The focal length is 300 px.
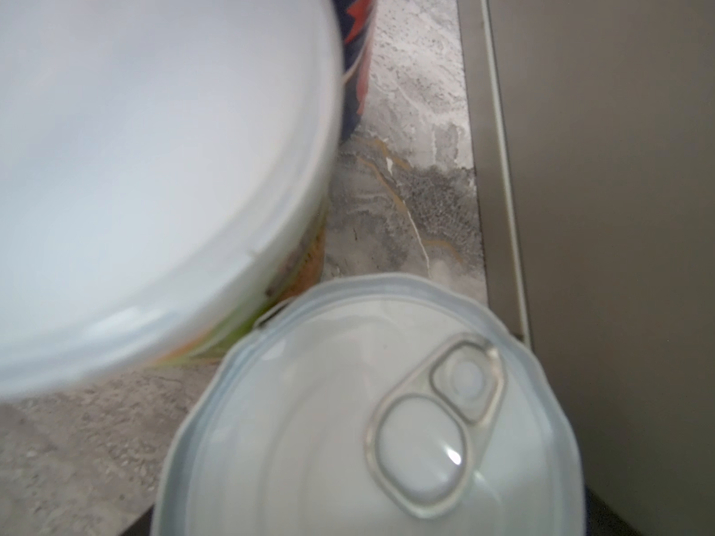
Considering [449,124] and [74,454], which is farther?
[449,124]

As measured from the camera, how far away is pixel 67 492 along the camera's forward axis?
0.319 ft

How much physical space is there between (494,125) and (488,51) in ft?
0.110

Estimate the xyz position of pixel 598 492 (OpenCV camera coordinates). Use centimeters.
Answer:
(6.8, 5.9, 7.8)

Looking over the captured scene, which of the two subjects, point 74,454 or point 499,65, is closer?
point 74,454

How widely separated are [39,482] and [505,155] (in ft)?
0.631

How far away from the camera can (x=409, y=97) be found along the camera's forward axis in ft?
0.475

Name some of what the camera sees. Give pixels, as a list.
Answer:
- pull-tab tin (376,421)

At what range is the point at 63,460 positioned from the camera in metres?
0.099

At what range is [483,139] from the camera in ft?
0.442

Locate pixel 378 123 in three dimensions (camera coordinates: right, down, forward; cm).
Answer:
(1.0, -6.2, 14.0)

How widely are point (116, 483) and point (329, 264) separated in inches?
3.77

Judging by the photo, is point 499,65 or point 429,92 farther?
point 429,92

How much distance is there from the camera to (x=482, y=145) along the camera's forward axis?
0.444 ft

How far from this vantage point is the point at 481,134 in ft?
0.449

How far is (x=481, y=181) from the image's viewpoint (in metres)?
0.135

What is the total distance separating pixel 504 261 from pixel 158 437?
0.453ft

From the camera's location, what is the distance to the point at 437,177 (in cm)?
13.7
